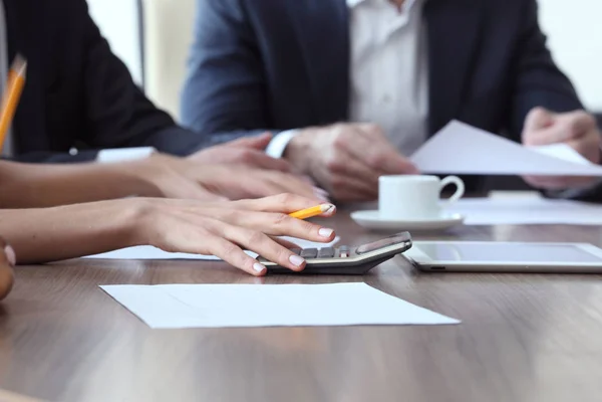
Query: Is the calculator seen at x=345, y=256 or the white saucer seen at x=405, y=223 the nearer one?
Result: The calculator.
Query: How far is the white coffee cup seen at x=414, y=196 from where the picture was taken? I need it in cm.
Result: 143.6 cm.
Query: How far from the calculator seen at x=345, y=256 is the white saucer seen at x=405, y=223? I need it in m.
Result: 0.303 m.
